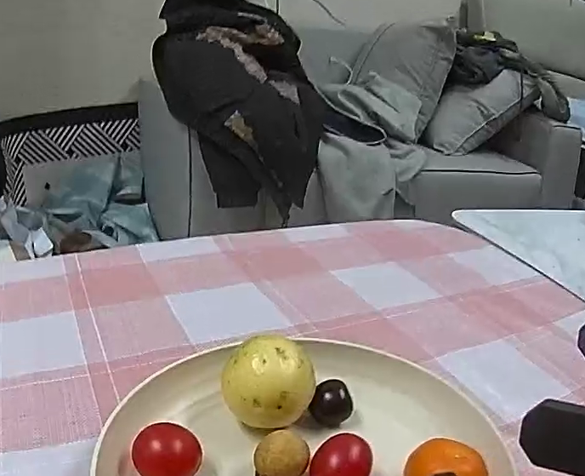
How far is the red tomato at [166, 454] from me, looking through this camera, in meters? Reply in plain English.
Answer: Measured from the camera, the red tomato at [166, 454] is 0.208 meters away.
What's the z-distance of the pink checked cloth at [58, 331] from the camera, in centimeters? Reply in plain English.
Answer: The depth of the pink checked cloth at [58, 331] is 34.2 centimeters.
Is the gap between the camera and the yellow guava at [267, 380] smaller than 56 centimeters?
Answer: yes
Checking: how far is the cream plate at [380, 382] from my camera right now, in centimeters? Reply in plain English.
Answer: The estimated depth of the cream plate at [380, 382] from the camera is 29.5 centimeters.
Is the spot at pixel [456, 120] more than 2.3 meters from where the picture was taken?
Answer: no
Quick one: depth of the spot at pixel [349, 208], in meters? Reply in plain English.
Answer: The range from the camera to the spot at pixel [349, 208] is 1.269 meters.
